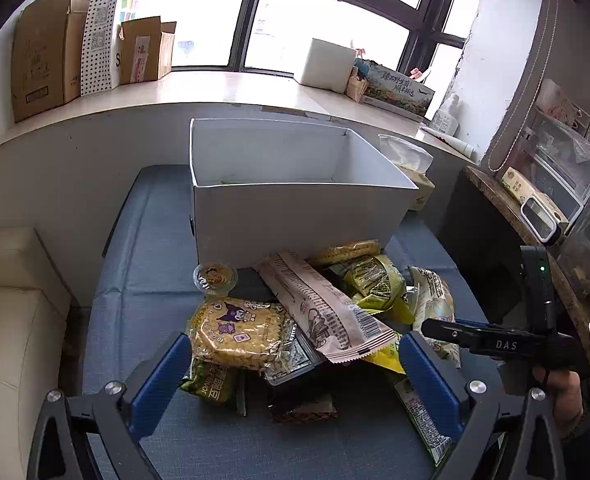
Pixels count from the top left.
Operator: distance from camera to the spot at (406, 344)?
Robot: The spot at (406, 344) sits about 9.6 cm away.
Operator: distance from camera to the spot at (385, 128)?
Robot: The spot at (385, 128) sits about 51.8 cm away.
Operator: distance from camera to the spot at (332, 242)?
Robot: The spot at (332, 242) sits about 33.4 cm away.
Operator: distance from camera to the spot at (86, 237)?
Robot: The spot at (86, 237) sits about 48.9 cm away.
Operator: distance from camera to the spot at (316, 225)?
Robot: The spot at (316, 225) sits about 29.9 cm away.
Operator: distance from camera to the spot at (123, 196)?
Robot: The spot at (123, 196) sits about 45.8 cm away.
